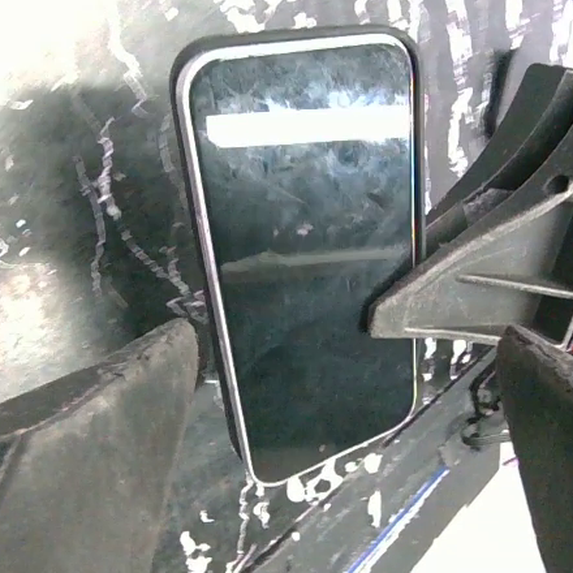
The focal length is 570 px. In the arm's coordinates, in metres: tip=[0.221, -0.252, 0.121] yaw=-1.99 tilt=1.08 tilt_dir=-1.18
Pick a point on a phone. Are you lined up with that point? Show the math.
Phone: at (296, 103)
Where the gripper would land if it went straight down: (249, 310)
Error right in the picture ≈ 0.007 m
Error up in the picture ≈ 0.060 m
Picture right, in the arm's axes = (cos(yaw), sin(yaw)) = (cos(-1.99), sin(-1.99)) = (-0.407, -0.913)
Picture up, in the arm's axes = (-sin(yaw), cos(yaw)) = (0.913, -0.407)
Move = error right × picture right + error up × picture up = 0.007 × (-0.407, -0.913) + 0.060 × (0.913, -0.407) = (0.052, -0.031) m
Goal = tip + move = (0.221, -0.252) + (0.052, -0.031) = (0.273, -0.283) m
Length of the move = √(0.052² + (-0.031)²) = 0.061 m
Lined up (within 0.02 m)? 0.061 ≥ 0.02, so no
